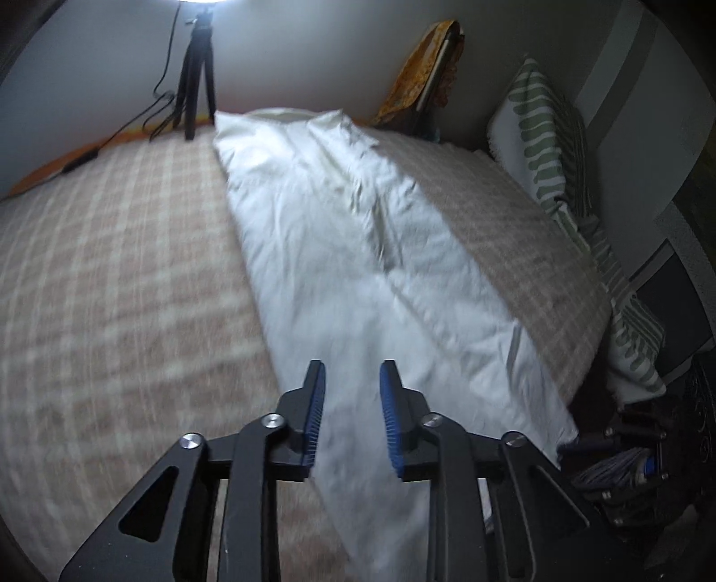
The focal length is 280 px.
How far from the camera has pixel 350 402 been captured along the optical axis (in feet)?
0.480

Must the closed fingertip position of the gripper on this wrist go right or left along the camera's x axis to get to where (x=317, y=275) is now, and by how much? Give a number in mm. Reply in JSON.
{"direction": "left", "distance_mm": 25}

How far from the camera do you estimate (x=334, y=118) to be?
14.05 inches

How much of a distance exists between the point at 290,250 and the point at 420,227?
117 millimetres

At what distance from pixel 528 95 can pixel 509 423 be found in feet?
2.757

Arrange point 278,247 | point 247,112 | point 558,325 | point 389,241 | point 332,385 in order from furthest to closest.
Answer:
1. point 247,112
2. point 558,325
3. point 389,241
4. point 278,247
5. point 332,385

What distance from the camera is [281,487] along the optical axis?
4.72 inches

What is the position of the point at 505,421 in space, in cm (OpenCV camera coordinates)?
(10.1, 8.4, 15.2)

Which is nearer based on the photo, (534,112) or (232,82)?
(232,82)

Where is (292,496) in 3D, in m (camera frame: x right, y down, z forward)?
(-0.034, 0.109, 0.118)

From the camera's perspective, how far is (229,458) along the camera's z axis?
0.065 metres

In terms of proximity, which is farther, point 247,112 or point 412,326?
point 247,112

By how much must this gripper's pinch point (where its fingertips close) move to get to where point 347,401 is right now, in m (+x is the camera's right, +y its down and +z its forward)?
(-0.004, 0.024, 0.015)

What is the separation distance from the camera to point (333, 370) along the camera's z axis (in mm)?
154

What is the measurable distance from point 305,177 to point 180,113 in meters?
0.284

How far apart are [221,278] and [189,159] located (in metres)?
0.204

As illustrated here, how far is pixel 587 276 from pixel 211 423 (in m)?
0.682

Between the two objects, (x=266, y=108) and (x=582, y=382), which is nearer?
(x=582, y=382)

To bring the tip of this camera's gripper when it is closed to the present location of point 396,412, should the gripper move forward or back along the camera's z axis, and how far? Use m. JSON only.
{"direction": "back", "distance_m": 0.045}

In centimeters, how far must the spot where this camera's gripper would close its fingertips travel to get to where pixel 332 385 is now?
2.7

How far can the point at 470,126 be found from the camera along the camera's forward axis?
2.031 ft

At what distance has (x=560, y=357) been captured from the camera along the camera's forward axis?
0.254 m

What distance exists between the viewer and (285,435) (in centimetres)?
7.5

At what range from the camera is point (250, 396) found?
0.146 m

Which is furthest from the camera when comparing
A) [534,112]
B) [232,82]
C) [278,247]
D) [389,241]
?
[534,112]

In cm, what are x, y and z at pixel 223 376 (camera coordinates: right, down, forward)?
(-7.9, 4.8, 14.8)

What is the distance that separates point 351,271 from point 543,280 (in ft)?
1.017
